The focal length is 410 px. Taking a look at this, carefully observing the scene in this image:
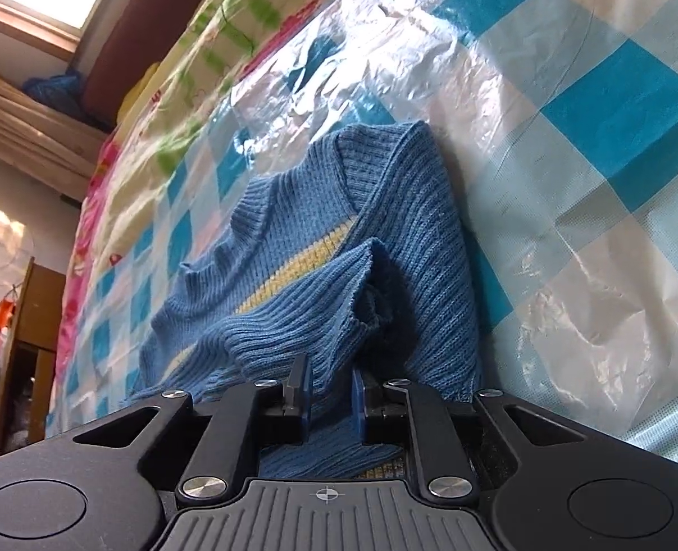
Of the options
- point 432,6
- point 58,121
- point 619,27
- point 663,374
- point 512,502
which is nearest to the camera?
point 512,502

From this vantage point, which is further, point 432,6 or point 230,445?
point 432,6

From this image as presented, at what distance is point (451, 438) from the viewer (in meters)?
0.072

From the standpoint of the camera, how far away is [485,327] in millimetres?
142

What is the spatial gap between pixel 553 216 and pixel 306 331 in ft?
0.323

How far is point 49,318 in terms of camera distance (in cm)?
128.5

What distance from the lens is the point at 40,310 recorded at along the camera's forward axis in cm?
127.9

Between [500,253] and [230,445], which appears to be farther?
[500,253]

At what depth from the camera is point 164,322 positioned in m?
0.336

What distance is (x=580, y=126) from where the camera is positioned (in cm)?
12.8

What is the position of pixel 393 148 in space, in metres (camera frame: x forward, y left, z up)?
(0.191, -0.026, 0.060)

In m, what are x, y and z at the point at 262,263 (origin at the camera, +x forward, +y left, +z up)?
(0.248, 0.046, 0.007)

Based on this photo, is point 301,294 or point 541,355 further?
point 301,294

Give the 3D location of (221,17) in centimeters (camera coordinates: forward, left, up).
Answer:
(45.9, 15.3, 33.7)

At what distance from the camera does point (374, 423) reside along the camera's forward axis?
0.304 ft

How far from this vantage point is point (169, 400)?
83 mm

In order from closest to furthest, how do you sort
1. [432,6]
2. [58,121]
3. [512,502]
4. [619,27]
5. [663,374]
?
[512,502] → [663,374] → [619,27] → [432,6] → [58,121]

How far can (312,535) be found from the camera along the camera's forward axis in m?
0.047

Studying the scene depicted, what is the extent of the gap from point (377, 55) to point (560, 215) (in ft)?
0.557

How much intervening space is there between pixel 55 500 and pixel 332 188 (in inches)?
7.64

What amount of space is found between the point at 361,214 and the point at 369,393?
10.0cm

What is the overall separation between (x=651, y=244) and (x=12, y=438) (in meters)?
1.601

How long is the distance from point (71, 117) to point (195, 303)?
2253 millimetres
